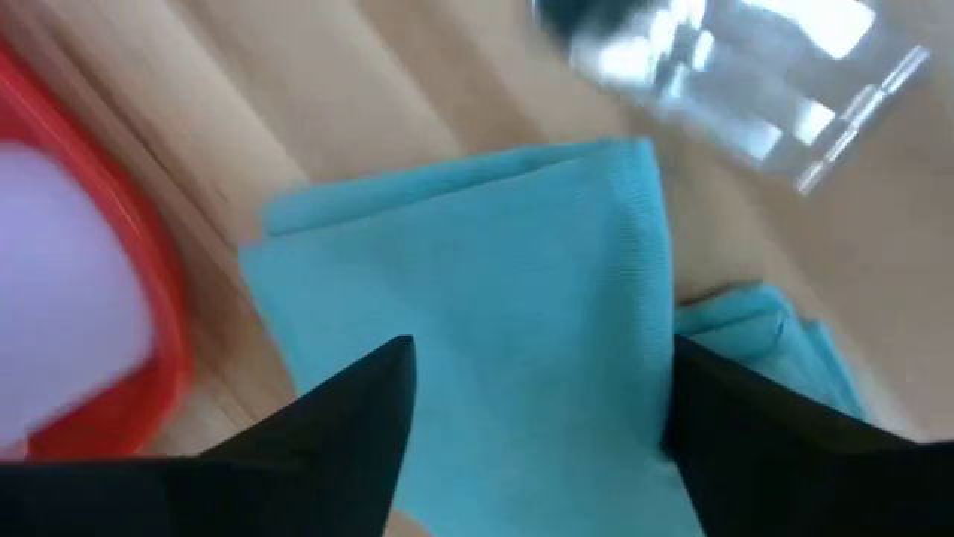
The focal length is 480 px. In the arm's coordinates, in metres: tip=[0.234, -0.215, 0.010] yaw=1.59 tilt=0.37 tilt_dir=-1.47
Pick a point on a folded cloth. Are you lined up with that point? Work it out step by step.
Folded cloth: at (492, 312)
Going straight down, the gripper lands at: (533, 343)
Gap right in the picture ≈ -0.011 m
Gap up in the picture ≈ 0.005 m
Picture right, in the arm's axes = (cos(yaw), sin(yaw)) = (cos(1.59), sin(1.59)) = (-0.019, 1.000)
Picture up, in the arm's axes = (-sin(yaw), cos(yaw)) = (-1.000, -0.019)
Move = gap right × picture right + gap up × picture up = -0.011 × (-0.019, 1.000) + 0.005 × (-1.000, -0.019) = (-0.005, -0.011) m
Target = tip + move = (0.234, -0.215) + (-0.005, -0.011) = (0.229, -0.226) m
Distance to move = √((-0.005)² + (-0.011)²) = 0.012 m
Lined up (within 0.02 m)? 0.012 < 0.02, so yes
